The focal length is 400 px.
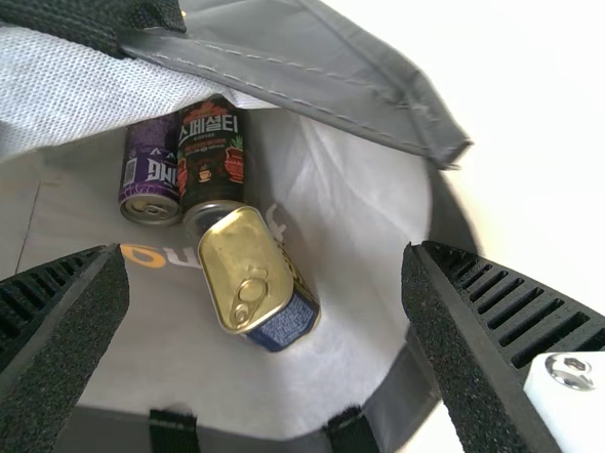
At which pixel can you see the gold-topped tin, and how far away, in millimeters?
[244, 264], 289 millimeters

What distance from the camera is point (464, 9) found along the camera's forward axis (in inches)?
11.99

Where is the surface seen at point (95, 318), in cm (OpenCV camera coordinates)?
(-5.0, 2.2, 9.5)

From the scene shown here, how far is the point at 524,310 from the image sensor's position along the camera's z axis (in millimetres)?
81

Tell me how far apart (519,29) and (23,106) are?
31.1 centimetres

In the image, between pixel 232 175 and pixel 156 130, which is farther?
pixel 156 130

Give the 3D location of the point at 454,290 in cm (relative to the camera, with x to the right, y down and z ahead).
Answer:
(3.4, 1.4, 9.1)

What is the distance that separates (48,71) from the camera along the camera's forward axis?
0.12 m

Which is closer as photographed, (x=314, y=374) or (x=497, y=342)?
(x=497, y=342)

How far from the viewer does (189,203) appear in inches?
12.69

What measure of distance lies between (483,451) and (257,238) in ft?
0.79

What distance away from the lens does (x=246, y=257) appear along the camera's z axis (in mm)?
292

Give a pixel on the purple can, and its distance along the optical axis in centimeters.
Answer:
(150, 172), 36.0 centimeters

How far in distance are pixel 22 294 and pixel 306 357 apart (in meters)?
0.23

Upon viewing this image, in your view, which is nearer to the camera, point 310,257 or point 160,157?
point 310,257

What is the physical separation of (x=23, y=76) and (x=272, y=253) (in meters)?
0.20

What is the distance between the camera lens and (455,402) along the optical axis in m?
0.08

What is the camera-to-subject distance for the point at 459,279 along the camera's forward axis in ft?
0.31

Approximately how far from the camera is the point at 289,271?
0.967 ft

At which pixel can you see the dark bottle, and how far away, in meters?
[211, 157], 0.331 meters
